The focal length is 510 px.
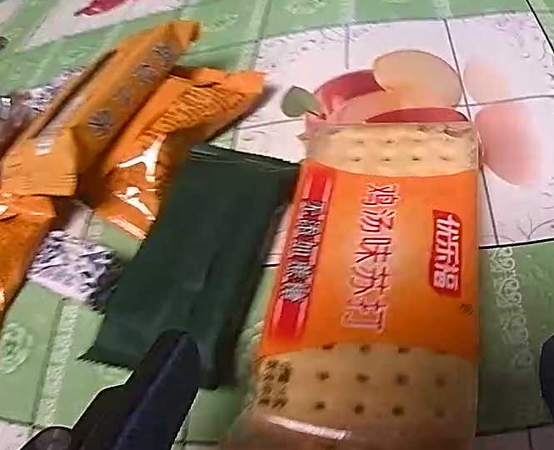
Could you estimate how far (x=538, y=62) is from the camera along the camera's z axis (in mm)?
195

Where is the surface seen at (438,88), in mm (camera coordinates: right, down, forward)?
(66, -56, 198)

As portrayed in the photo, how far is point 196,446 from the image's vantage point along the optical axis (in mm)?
136

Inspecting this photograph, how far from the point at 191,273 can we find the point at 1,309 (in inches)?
3.42

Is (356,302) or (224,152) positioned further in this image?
(224,152)

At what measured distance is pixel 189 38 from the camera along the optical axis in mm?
215

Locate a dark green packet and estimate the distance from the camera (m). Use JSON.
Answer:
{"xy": [195, 257], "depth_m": 0.165}

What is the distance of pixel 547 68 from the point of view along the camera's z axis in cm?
19.1

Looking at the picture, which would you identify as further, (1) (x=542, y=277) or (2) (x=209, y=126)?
(2) (x=209, y=126)

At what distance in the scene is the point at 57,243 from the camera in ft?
0.59

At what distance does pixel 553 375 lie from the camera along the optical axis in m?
0.09

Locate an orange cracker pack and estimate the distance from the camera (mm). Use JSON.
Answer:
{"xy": [377, 291], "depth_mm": 128}

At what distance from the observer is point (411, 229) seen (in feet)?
0.45

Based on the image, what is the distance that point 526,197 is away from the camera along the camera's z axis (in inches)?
6.15

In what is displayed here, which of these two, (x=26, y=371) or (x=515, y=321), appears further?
(x=26, y=371)

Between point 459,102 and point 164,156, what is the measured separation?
11.8cm

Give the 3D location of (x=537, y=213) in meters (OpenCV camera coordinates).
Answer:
(0.084, -0.003, 0.151)

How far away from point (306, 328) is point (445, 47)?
15.4cm

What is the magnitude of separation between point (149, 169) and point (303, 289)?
0.09 m
